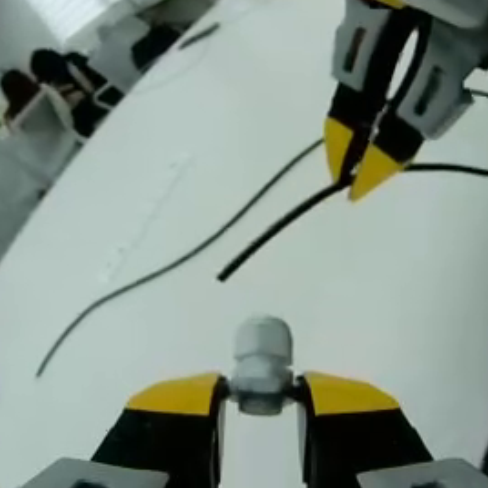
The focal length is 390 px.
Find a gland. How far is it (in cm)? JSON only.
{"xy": [259, 361], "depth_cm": 11.0}
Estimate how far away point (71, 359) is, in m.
0.51
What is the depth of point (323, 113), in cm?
59.4
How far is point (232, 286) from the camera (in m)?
0.46
